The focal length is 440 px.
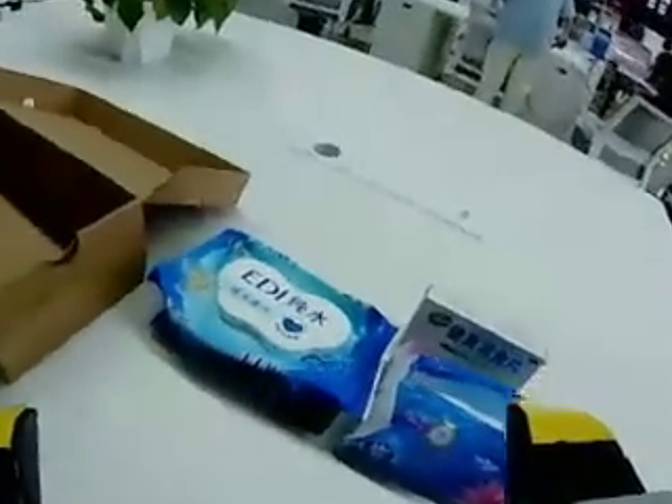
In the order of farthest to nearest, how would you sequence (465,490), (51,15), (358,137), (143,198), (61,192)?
1. (51,15)
2. (358,137)
3. (61,192)
4. (143,198)
5. (465,490)

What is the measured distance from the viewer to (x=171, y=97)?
2.092 ft

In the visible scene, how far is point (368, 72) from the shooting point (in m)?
0.953

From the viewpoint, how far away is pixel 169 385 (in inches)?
11.62

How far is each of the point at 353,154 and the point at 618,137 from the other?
6.739 ft

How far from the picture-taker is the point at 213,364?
0.320 meters

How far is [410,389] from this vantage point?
0.287 metres

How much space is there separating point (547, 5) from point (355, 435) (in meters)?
2.706

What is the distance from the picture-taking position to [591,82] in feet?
8.567

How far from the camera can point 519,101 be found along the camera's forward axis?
257.2 cm

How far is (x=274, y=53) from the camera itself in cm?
91.4

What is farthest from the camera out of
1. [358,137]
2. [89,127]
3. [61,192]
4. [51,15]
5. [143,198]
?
[51,15]

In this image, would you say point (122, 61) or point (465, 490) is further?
point (122, 61)

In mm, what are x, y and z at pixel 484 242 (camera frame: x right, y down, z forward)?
(187, -10, 538)

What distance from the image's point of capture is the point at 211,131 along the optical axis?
58.1 centimetres

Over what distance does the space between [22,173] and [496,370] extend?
487 millimetres

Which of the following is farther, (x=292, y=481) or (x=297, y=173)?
(x=297, y=173)

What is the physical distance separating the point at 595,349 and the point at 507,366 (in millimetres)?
194

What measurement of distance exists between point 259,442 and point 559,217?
584mm

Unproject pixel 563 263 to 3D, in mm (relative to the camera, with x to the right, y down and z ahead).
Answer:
(316, 21, 555)

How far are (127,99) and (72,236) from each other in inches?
13.24

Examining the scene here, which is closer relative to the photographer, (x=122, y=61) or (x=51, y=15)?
(x=122, y=61)

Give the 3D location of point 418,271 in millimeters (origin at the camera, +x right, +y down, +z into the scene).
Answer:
(88, 22, 464)
